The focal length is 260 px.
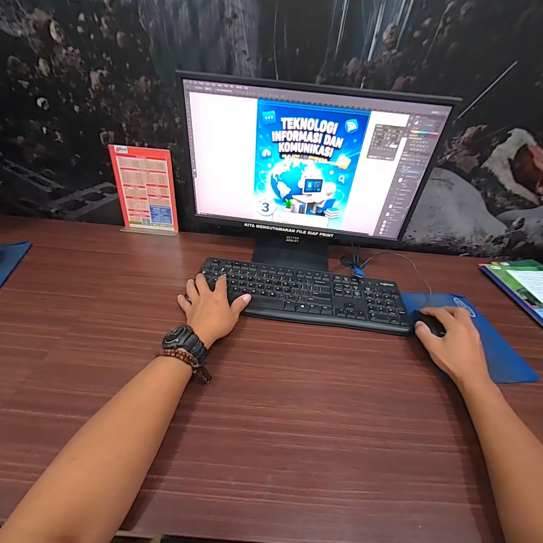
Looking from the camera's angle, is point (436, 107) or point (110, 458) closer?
point (110, 458)

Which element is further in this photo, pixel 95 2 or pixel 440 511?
pixel 95 2

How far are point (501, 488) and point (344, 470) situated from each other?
17.1 cm

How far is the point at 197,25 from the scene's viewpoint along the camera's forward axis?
1.606 ft

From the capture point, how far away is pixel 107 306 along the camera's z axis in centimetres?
48.7

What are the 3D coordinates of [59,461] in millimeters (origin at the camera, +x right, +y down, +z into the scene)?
(-195, 175, 235)

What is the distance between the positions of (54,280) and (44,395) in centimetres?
26.7

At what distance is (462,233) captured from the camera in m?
0.730

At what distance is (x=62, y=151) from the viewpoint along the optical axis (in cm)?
64.2

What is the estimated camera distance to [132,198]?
0.684m

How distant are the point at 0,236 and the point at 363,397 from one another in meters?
0.889

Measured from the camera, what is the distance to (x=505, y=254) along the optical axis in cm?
76.1

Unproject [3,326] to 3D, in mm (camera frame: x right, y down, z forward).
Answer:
(-438, 89, 417)

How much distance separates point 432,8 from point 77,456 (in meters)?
0.829

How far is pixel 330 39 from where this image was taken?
0.492 meters

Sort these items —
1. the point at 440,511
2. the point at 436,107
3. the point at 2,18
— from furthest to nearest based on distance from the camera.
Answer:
the point at 2,18
the point at 436,107
the point at 440,511

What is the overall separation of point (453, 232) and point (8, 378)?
999 millimetres

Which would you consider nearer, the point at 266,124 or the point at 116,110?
the point at 266,124

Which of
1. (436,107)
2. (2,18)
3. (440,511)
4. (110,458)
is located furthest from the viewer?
(2,18)

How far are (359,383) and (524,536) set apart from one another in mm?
205

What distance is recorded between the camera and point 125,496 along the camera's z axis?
9.97 inches

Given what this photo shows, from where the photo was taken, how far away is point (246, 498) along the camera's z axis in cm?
28.3

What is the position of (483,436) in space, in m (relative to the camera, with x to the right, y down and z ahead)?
(0.270, 0.210, 0.325)
